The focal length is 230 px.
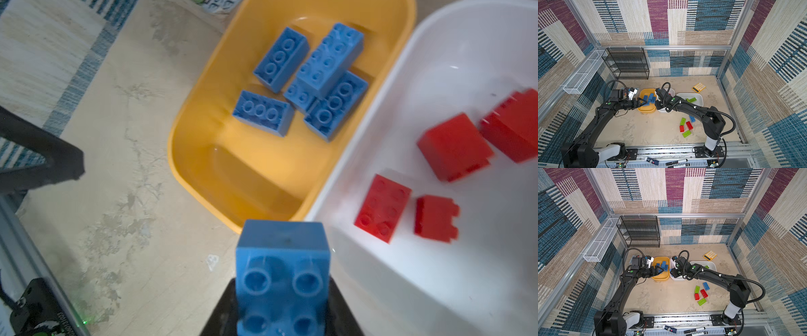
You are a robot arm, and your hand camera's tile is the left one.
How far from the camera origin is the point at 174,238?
0.295 metres

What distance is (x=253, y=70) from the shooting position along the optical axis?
28.2cm

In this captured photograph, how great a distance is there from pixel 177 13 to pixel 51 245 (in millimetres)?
396

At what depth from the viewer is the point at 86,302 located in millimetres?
329

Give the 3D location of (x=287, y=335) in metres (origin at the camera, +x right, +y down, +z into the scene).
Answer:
(0.006, 0.053, 0.078)

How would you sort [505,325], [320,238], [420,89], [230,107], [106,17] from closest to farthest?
[320,238] < [505,325] < [420,89] < [230,107] < [106,17]

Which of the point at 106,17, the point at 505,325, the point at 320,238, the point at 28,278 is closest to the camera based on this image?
the point at 320,238

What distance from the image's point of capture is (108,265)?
32.5 centimetres

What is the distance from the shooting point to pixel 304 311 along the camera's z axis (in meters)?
0.075

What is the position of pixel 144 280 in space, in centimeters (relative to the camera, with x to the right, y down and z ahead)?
(-15.6, 13.3, 29.9)

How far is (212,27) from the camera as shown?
1.104 feet

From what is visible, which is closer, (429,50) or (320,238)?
(320,238)

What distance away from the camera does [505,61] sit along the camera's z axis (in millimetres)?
180

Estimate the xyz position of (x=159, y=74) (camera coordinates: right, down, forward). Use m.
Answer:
(-0.167, -0.136, 0.359)

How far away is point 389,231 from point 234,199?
0.508 ft

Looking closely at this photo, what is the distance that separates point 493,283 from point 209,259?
0.265 m

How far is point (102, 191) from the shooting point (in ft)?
1.169

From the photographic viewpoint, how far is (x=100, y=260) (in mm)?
332

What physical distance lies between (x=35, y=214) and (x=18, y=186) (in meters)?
0.395

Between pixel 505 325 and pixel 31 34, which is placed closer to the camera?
pixel 505 325

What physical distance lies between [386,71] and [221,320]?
18.2cm

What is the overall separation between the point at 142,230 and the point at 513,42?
42.2 centimetres

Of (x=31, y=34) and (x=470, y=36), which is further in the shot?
(x=31, y=34)
